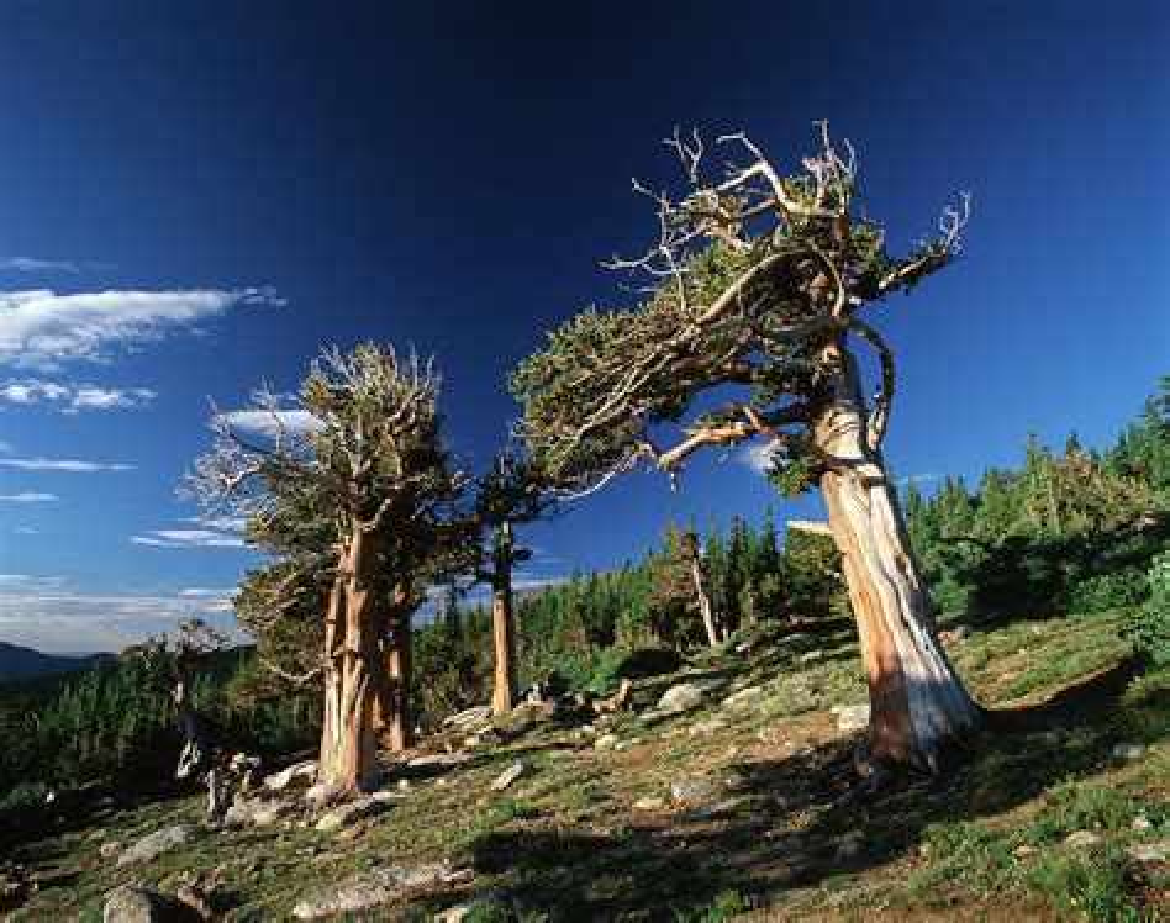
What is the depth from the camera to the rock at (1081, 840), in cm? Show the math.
Opposite edges: (1063, 842), (1100, 837)
Actual size parallel to the image plane ≈ 33.1 cm
Apparent size = √((1100 - 1063)² + (842 - 837)²) = 37 px
Focal length ≈ 730 px
Depth = focal length · actual size / apparent size = 730 · 33.1 / 37 = 653.1 cm
